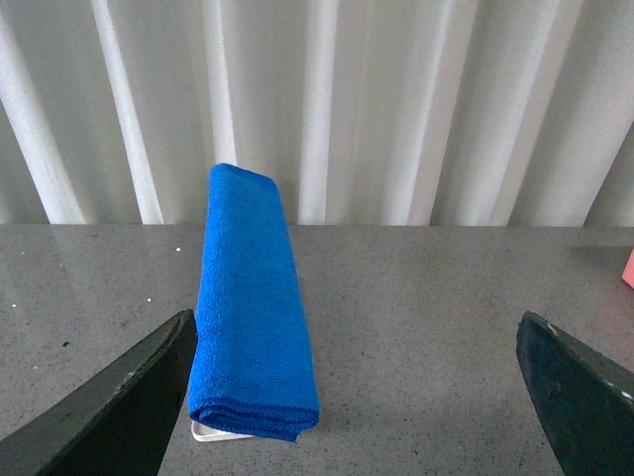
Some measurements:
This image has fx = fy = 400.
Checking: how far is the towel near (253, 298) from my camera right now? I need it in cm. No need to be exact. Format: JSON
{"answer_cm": 34}
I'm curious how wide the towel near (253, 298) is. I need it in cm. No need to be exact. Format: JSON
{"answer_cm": 9}
